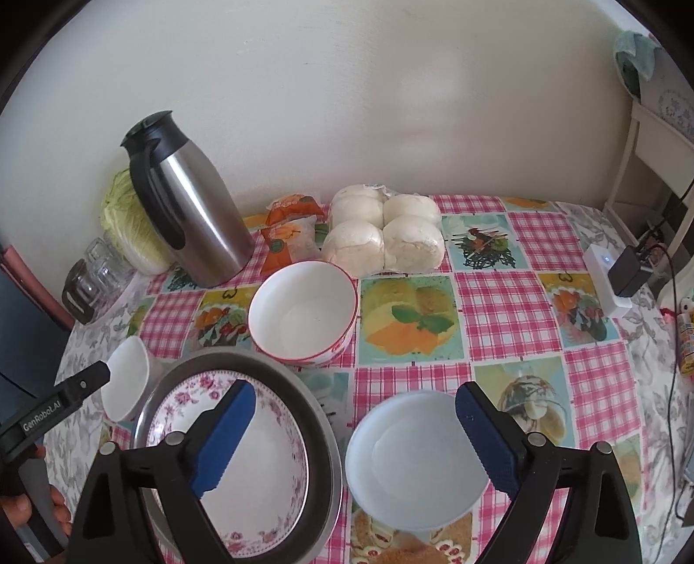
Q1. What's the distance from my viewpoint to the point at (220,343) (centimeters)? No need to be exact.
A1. 31

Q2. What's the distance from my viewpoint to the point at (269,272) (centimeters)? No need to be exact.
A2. 35

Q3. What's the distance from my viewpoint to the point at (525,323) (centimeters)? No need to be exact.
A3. 26

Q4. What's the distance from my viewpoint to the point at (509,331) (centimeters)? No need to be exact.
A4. 26

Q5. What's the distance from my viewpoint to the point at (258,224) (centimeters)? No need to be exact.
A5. 47

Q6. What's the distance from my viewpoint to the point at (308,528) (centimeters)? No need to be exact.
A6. 14

